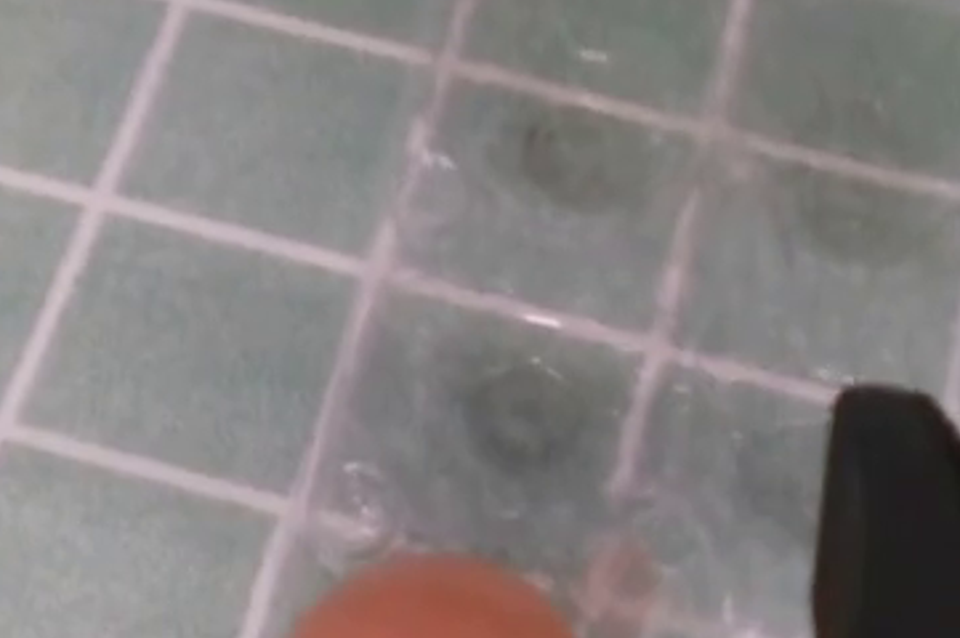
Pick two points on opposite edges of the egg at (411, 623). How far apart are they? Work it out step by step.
Real size ≈ 3.3 cm
Endpoints: (301, 623), (565, 623)
Apparent size = 565 − 301 = 264 px
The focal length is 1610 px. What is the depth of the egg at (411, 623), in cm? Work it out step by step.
Depth = focal length × real size / apparent size = 1610 × 3.3 / 264 = 20.1 cm
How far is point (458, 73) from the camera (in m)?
0.279
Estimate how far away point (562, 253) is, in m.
0.266
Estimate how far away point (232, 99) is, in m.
0.276
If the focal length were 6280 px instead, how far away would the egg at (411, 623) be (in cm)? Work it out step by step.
Depth = focal length × real size / apparent size = 6280 × 3.3 / 264 = 78.5 cm
